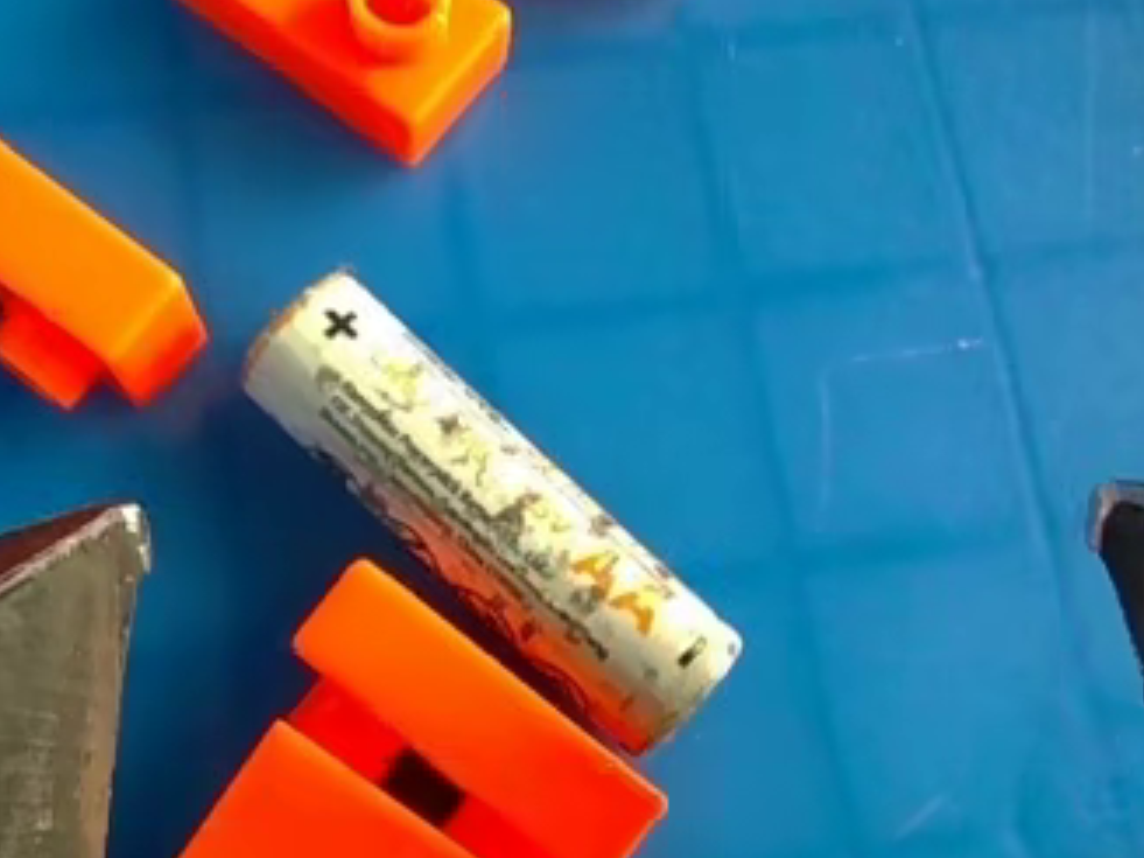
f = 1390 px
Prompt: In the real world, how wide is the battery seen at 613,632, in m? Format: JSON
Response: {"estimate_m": 0.013}

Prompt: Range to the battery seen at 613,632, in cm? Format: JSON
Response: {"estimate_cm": 11.1}

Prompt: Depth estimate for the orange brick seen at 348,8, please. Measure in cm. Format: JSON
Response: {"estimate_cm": 12.4}

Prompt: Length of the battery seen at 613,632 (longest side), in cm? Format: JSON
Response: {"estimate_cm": 4.6}

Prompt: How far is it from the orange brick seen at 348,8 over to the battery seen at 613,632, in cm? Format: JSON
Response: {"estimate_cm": 6.0}

